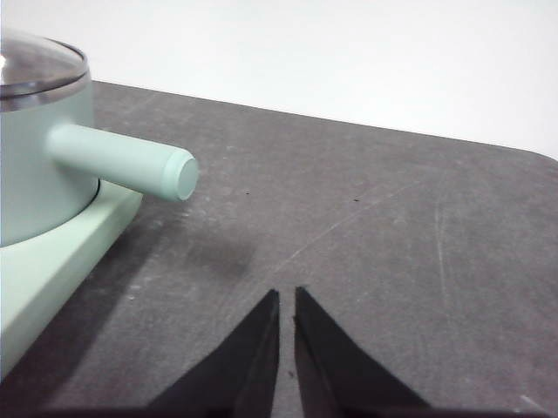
What depth does the camera see the spot at (406, 396) at?
Answer:
6.9 centimetres
What depth does the camera see the spot at (425, 188) at?
Answer:
51.8 centimetres
What depth does the camera see the spot at (349, 214) at?
Answer:
43.3 centimetres
What depth does the camera see the spot at (290, 189) at?
Answer:
46.4 centimetres
What depth does the camera see the spot at (278, 100) at?
Answer:
71.2 centimetres
What depth does the camera see the spot at (470, 202) at?
Answer:
50.2 centimetres
